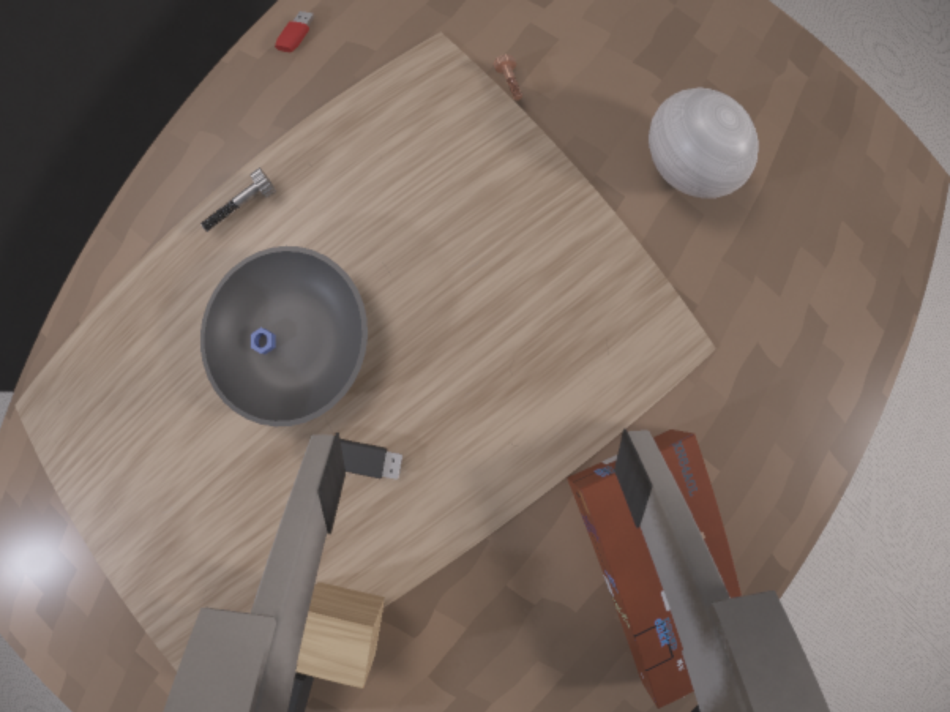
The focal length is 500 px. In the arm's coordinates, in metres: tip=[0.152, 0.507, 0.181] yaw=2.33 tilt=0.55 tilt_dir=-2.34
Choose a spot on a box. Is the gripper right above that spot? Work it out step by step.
Box: at (638, 562)
Going straight down, the gripper lands at: (475, 428)
Gap right in the picture ≈ 0.086 m
Gap up in the picture ≈ -0.069 m
Picture right, in the arm's axes = (cos(yaw), sin(yaw)) = (cos(2.33), sin(2.33)) = (-0.688, 0.725)
Picture up, in the arm's axes = (-sin(yaw), cos(yaw)) = (-0.725, -0.688)
Move = gap right × picture right + gap up × picture up = 0.086 × (-0.688, 0.725) + (-0.069) × (-0.725, -0.688) = (-0.009, 0.110) m
New position = tip + move = (0.152, 0.507) + (-0.009, 0.110) = (0.143, 0.617) m
Distance to move = √((-0.009)² + 0.110²) = 0.110 m
Lined up (within 0.02 m)? 0.110 ≥ 0.02, so no
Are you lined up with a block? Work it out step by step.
Block: at (340, 635)
Going straight down, the gripper lands at: (475, 428)
Gap right in the picture ≈ -0.070 m
Gap up in the picture ≈ -0.106 m
Picture right, in the arm's axes = (cos(yaw), sin(yaw)) = (cos(2.33), sin(2.33)) = (-0.688, 0.725)
Picture up, in the arm's axes = (-sin(yaw), cos(yaw)) = (-0.725, -0.688)
Move = gap right × picture right + gap up × picture up = -0.070 × (-0.688, 0.725) + (-0.106) × (-0.725, -0.688) = (0.125, 0.022) m
New position = tip + move = (0.152, 0.507) + (0.125, 0.022) = (0.277, 0.529) m
Distance to move = √(0.125² + 0.022²) = 0.127 m
Lined up (within 0.02 m)? 0.127 ≥ 0.02, so no
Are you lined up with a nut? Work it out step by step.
Nut: at (256, 341)
Going straight down, the gripper lands at: (475, 428)
Gap right in the picture ≈ -0.124 m
Gap up in the picture ≈ 0.050 m
Picture right, in the arm's axes = (cos(yaw), sin(yaw)) = (cos(2.33), sin(2.33)) = (-0.688, 0.725)
Picture up, in the arm's axes = (-sin(yaw), cos(yaw)) = (-0.725, -0.688)
Move = gap right × picture right + gap up × picture up = -0.124 × (-0.688, 0.725) + 0.050 × (-0.725, -0.688) = (0.049, -0.124) m
New position = tip + move = (0.152, 0.507) + (0.049, -0.124) = (0.201, 0.383) m
Distance to move = √(0.049² + (-0.124)²) = 0.133 m
Lined up (within 0.02 m)? 0.133 ≥ 0.02, so no
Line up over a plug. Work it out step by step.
Plug: at (370, 460)
Going straight down, the gripper lands at: (475, 428)
Gap right in the picture ≈ -0.058 m
Gap up in the picture ≈ -0.016 m
Picture right, in the arm's axes = (cos(yaw), sin(yaw)) = (cos(2.33), sin(2.33)) = (-0.688, 0.725)
Picture up, in the arm's axes = (-sin(yaw), cos(yaw)) = (-0.725, -0.688)
Move = gap right × picture right + gap up × picture up = -0.058 × (-0.688, 0.725) + (-0.016) × (-0.725, -0.688) = (0.052, -0.031) m
New position = tip + move = (0.152, 0.507) + (0.052, -0.031) = (0.204, 0.476) m
Distance to move = √(0.052² + (-0.031)²) = 0.061 m
Lined up already (within 0.02 m)? 0.061 ≥ 0.02, so no
